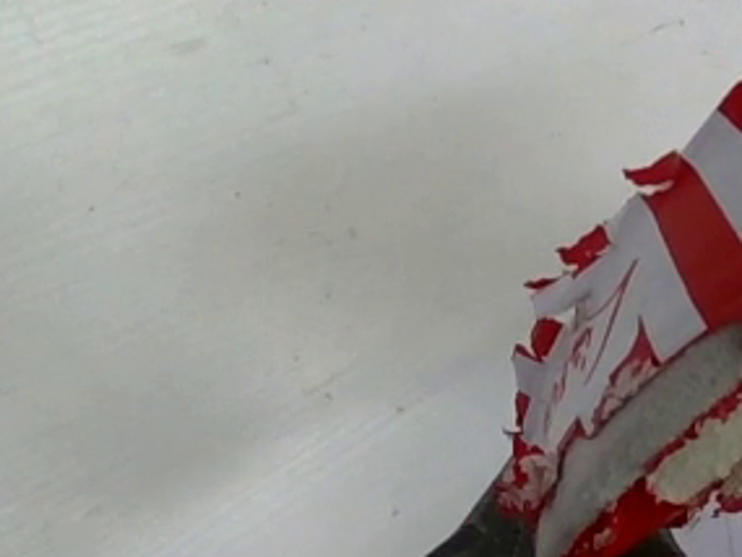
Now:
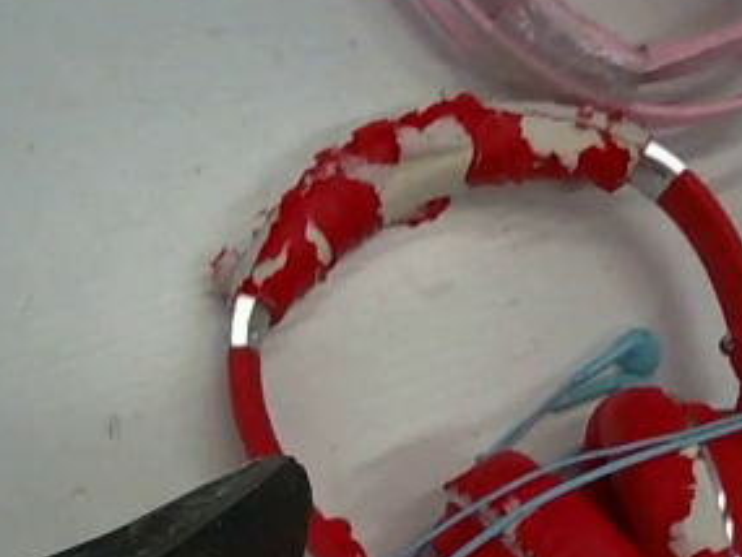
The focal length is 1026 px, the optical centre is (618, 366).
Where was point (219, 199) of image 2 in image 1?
out of view
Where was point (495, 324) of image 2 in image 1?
[251, 82]
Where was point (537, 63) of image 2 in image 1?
out of view
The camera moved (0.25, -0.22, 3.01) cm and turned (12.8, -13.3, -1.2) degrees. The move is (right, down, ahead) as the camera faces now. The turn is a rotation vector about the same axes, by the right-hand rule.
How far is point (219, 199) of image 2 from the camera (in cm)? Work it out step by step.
Same point in image 1: out of view, so can't triangulate
Estimated depth ~ 30.1 cm
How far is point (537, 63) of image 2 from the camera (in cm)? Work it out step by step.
Same point in image 1: out of view, so can't triangulate
Estimated depth ~ 31.6 cm
